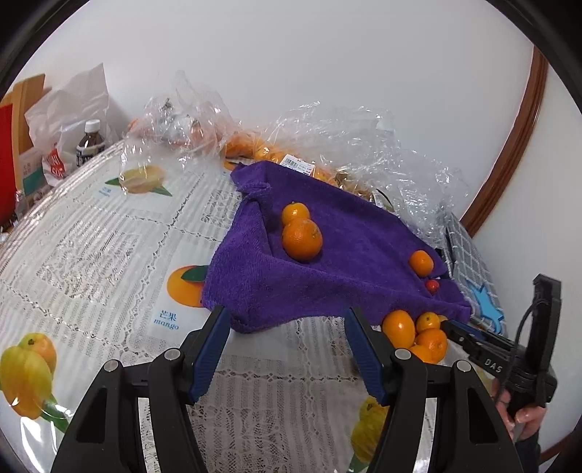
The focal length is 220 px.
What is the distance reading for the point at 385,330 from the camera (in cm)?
19.1

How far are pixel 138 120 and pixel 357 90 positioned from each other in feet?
1.421

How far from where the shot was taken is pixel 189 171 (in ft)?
0.893

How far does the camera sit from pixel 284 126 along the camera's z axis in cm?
38.1

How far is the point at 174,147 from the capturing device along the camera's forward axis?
24.5 centimetres

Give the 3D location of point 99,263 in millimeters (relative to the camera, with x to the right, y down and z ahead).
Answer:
(-145, 9, 127)

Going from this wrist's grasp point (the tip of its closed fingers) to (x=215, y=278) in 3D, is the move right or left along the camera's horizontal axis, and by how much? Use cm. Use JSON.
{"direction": "left", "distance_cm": 5.1}

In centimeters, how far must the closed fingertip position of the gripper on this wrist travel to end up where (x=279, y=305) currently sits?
3.2

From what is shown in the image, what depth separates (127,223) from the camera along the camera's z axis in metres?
0.167

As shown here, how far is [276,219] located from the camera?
259 millimetres

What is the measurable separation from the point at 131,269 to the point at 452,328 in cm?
32.4

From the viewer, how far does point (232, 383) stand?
0.380 feet

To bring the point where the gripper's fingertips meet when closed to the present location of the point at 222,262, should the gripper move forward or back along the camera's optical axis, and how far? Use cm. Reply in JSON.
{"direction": "forward", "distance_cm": 3.0}

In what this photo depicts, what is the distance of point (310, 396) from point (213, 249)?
0.143m

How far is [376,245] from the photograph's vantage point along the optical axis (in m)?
0.324

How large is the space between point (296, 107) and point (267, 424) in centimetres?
51.2

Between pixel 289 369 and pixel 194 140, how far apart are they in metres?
0.293

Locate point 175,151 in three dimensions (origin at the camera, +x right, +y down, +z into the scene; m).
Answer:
(-0.147, -0.132, 0.246)

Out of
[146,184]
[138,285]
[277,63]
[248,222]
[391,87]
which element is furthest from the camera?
[391,87]

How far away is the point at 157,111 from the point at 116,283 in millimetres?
252

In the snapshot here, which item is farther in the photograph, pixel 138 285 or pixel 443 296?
pixel 443 296

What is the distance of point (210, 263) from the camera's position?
16.8 centimetres

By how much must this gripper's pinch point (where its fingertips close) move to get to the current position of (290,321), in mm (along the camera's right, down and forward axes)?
(3, 20, 41)

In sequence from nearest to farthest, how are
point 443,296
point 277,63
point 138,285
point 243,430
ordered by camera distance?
1. point 243,430
2. point 138,285
3. point 443,296
4. point 277,63

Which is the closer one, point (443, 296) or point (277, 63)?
point (443, 296)

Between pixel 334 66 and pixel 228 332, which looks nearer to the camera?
pixel 228 332

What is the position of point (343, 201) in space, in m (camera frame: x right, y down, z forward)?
(0.091, -0.082, 0.350)
